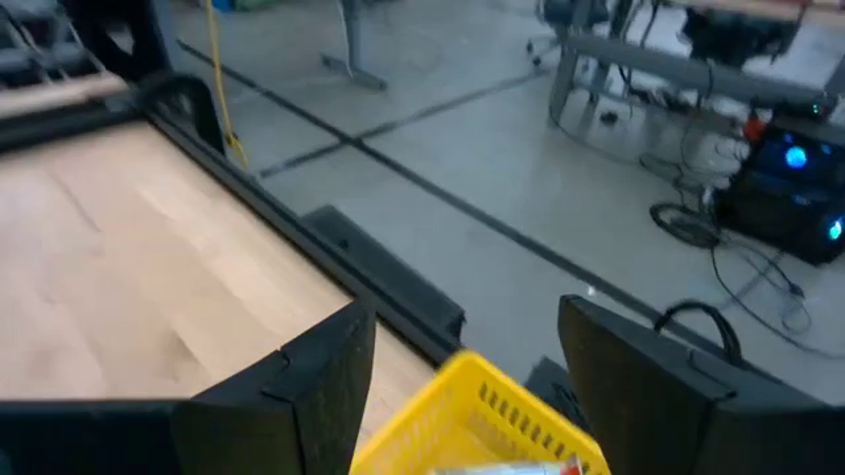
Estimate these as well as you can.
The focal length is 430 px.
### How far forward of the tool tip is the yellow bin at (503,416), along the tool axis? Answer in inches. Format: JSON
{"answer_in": 3.5}

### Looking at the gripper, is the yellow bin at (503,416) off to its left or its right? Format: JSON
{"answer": "right"}

